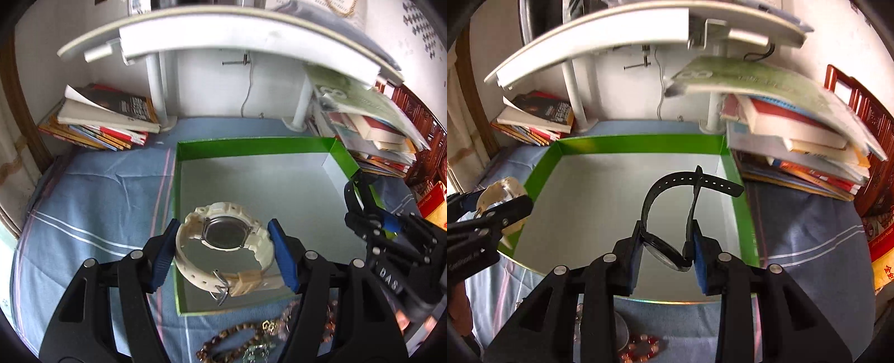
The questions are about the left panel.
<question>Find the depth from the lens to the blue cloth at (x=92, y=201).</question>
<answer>23 cm</answer>
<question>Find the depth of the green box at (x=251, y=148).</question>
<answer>25 cm</answer>
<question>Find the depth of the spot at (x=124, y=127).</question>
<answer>28 cm</answer>
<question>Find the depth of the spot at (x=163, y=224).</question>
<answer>22 cm</answer>
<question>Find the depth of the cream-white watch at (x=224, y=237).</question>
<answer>11 cm</answer>
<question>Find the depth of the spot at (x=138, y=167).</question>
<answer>29 cm</answer>
